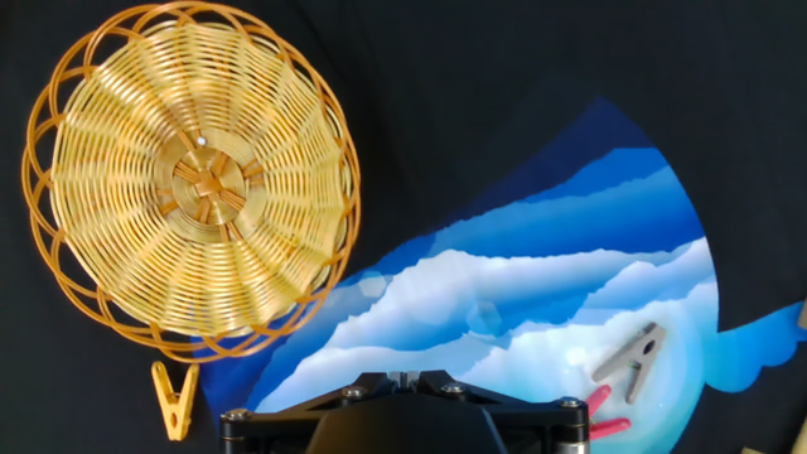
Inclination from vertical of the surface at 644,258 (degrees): 90°
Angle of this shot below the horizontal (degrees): 83°
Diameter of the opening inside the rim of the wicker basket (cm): 20.7 centimeters
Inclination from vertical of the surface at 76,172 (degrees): 48°
